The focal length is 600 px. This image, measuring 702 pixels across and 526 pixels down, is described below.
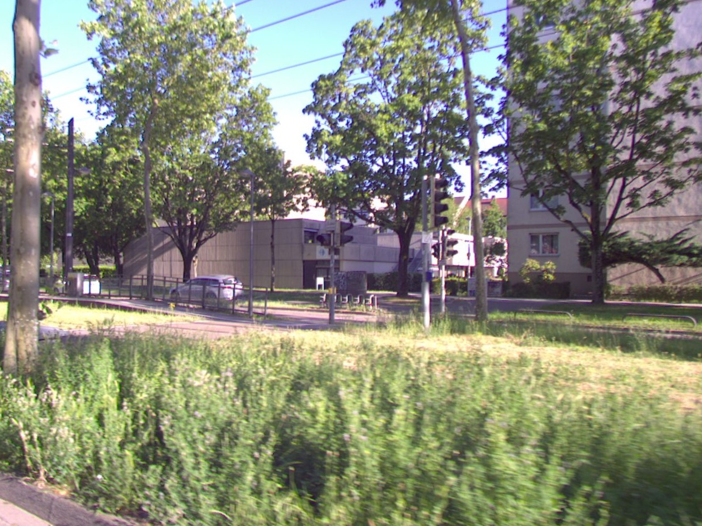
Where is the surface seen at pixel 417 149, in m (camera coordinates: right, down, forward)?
(3.82, -6.69, 37.46)

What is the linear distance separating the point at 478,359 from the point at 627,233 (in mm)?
25856

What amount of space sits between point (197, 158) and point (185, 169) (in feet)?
22.3

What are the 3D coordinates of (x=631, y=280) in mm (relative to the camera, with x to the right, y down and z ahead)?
(14820, 885, 35380)

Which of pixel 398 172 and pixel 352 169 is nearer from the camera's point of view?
pixel 398 172

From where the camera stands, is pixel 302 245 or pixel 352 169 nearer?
pixel 352 169

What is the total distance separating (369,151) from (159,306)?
18.9 m

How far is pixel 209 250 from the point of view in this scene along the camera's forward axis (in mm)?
53389

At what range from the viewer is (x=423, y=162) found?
30.9 metres

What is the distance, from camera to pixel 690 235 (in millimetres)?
34087

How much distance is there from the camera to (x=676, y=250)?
31.7 meters

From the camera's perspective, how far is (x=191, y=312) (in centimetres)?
1944

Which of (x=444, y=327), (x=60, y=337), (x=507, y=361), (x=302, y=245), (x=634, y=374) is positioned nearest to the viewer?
(x=634, y=374)

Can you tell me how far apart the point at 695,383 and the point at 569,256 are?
106ft

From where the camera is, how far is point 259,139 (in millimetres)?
42467

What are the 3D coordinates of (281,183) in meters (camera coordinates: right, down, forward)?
(-4.35, -4.79, 37.02)

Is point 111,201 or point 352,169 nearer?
point 352,169

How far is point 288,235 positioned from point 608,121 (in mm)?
25737

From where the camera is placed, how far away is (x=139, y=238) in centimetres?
4896

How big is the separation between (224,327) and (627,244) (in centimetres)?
2346

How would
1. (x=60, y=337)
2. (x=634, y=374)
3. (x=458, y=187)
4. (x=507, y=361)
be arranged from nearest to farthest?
(x=634, y=374) < (x=507, y=361) < (x=60, y=337) < (x=458, y=187)

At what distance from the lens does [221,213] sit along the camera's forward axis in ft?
152

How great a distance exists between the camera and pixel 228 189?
146ft
